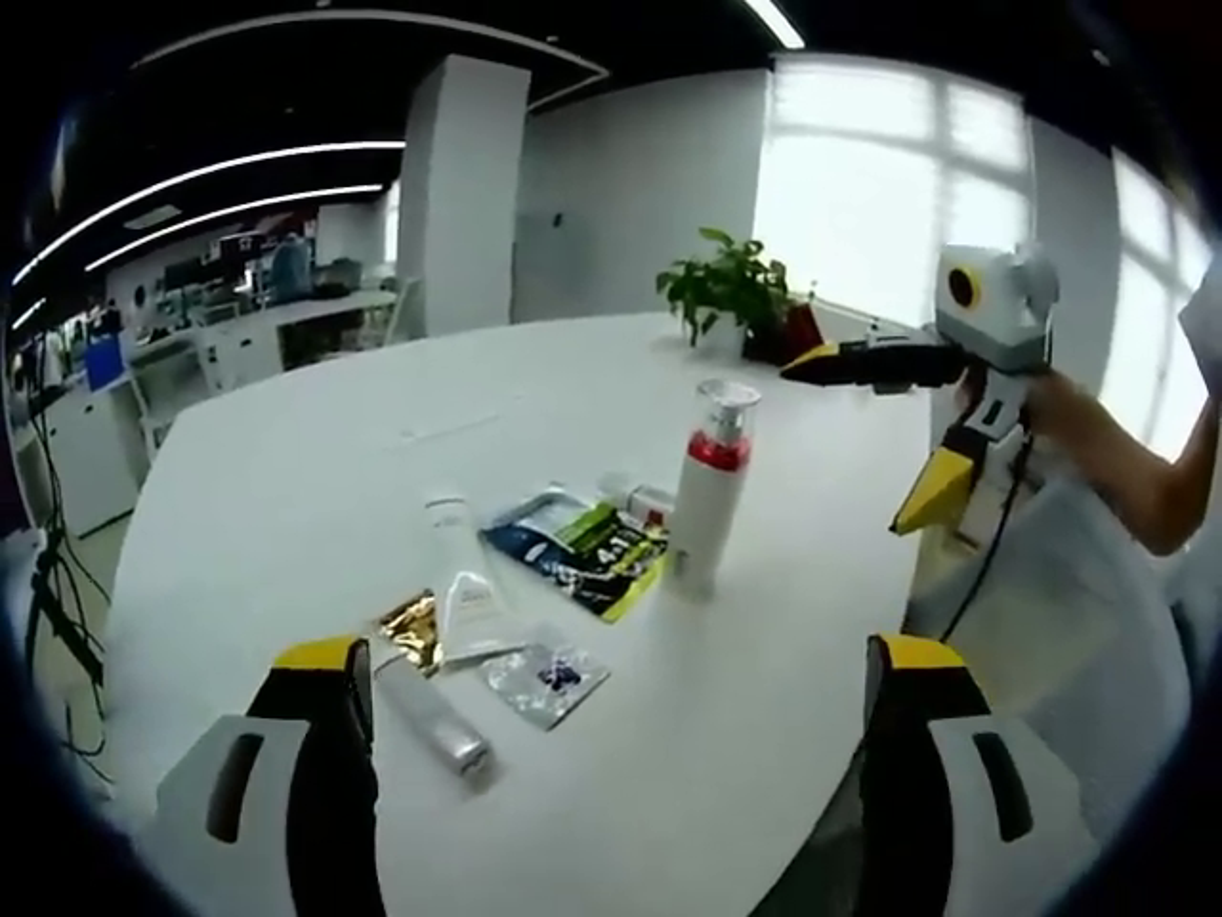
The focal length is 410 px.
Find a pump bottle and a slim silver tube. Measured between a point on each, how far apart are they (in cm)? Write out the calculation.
Pump bottle: pixel (703, 488), depth ≈ 26.8 cm
Slim silver tube: pixel (434, 728), depth ≈ 16.7 cm
Difference in the image plane ≈ 20.1 cm
Depth difference = 26.8 - 16.7 = 10.1 cm
Distance = √(difference in the image plane² + depth difference²) = √(20.1² + 10.1²) = 22.5 cm
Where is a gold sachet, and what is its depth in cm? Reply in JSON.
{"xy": [409, 633], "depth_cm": 24.3}
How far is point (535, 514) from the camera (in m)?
0.383
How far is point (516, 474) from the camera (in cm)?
44.6
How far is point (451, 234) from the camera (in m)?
2.333
